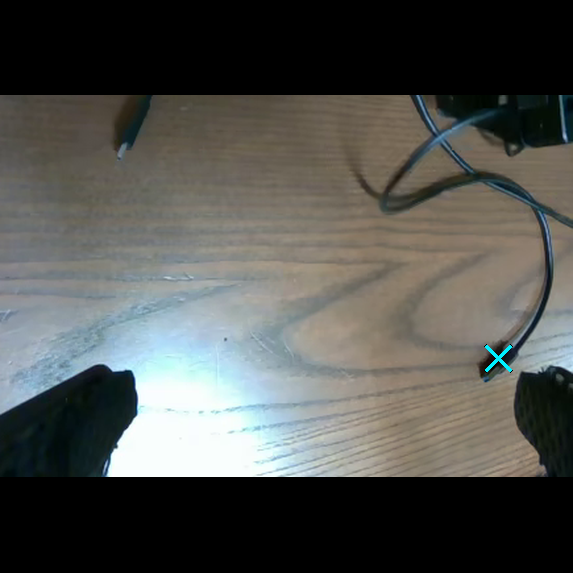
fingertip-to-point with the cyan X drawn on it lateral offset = Right: 0.14 meters.
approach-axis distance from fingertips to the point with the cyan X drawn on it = 0.19 meters.
